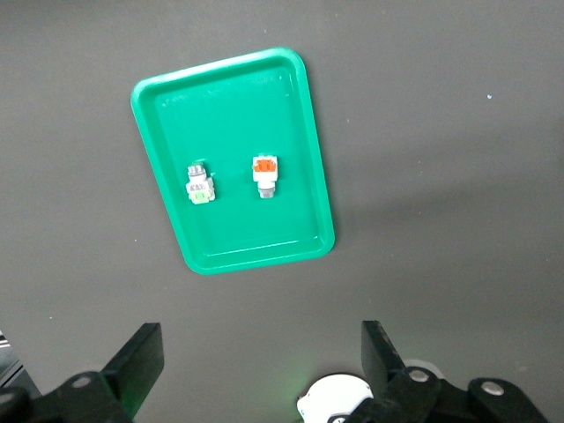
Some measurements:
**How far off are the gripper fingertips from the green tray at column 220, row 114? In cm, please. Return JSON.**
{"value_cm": 43.8}

